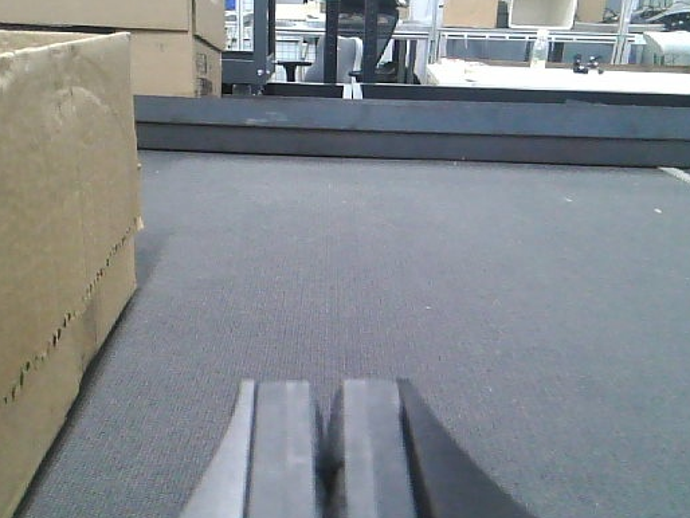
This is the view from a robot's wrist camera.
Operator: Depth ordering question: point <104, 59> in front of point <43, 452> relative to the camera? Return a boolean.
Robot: False
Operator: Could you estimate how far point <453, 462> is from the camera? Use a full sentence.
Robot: Point <453, 462> appears at a camera distance of 9.2 cm.
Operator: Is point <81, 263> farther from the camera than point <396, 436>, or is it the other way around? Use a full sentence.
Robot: Of the two, point <81, 263> and point <396, 436>, the farther is point <81, 263>.
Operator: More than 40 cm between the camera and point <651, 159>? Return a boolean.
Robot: True
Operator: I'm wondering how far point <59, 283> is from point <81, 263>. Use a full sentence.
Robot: The actual distance between point <81, 263> and point <59, 283> is close to 3.5 cm.
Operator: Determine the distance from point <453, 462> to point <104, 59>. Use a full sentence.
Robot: Going straight from point <453, 462> to point <104, 59> covers 37.8 cm.
